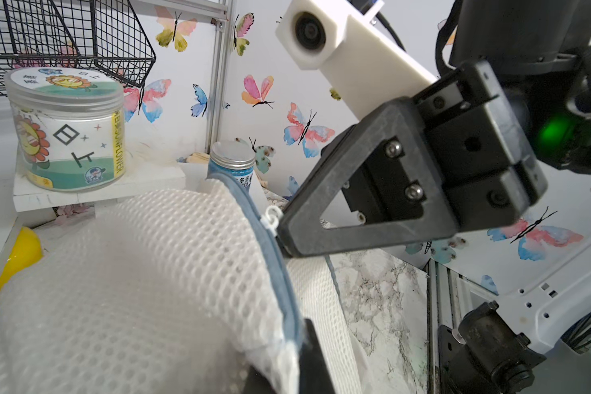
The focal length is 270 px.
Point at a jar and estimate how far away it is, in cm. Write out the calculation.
Pixel: (65, 102)
Opposite edges: (63, 68), (67, 190)
Span in the image = √((67 - 63)² + (190 - 68)²) = 122 px
Actual span ≈ 10.8 cm
Distance from the camera = focal length · actual span / span in the image = 270 · 10.8 / 122 = 23.9 cm
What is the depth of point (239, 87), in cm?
78.9
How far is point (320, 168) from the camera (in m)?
0.115
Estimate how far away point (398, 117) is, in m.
0.113
